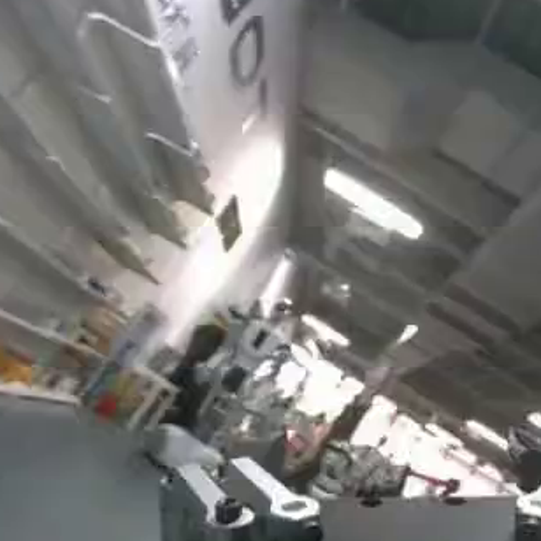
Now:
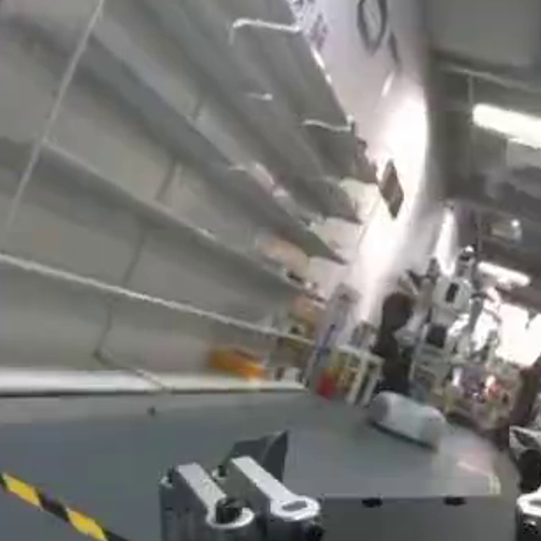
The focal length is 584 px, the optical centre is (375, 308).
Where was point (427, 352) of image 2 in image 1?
[222, 391]
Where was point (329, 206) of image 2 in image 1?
[154, 222]
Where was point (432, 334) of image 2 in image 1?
[232, 375]
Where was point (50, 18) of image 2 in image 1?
out of view
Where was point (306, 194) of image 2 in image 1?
[131, 204]
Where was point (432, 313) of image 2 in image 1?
[236, 354]
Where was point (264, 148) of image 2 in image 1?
[93, 147]
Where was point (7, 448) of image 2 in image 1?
out of view
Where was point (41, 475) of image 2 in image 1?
out of view
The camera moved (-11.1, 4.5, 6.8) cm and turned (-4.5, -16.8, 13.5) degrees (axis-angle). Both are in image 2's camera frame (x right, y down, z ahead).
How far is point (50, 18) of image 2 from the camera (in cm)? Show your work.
In image 1: out of view, so can't triangulate
Estimated depth: about 150.0 cm
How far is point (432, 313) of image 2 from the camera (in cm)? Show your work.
In image 1: (236, 354)
Lens distortion: small
Corrected for the turn = (236, 354) rotated by (4.5, 16.8, -13.5) degrees = (417, 318)
Shift in x = 417 - 432 = -15 px
Pixels from centre = 417 - 375 = 42 px
Depth = (focal length * move right - pixels from centre * move ahead) / shift = (584 * (-11.1) - 42 * 6.8) / (-15) = (-6482.4 - 285.6) / (-15) = -6768 / (-15) = 451.2 cm
